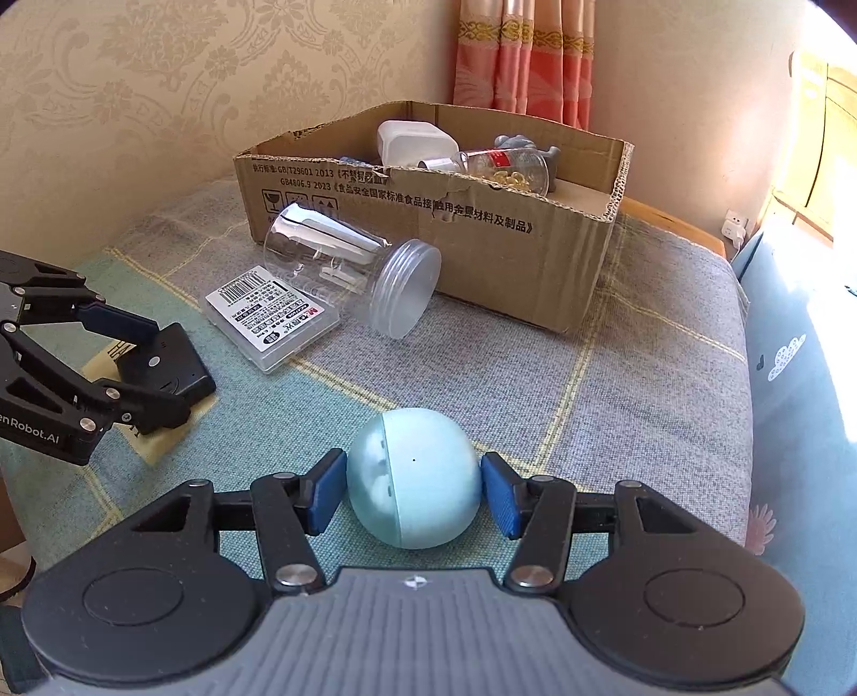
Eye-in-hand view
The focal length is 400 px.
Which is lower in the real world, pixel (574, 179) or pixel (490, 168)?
Pixel (574, 179).
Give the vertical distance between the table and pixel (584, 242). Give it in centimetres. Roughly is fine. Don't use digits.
Seven centimetres.
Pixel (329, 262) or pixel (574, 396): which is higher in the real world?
Pixel (329, 262).
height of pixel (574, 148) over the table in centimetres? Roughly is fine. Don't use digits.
Five centimetres.
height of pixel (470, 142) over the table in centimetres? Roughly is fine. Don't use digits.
Three centimetres.
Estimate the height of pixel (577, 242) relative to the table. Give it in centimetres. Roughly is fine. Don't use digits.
Seven centimetres.
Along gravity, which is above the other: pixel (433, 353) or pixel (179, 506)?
Pixel (179, 506).
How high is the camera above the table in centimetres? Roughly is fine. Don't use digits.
Fifteen centimetres.
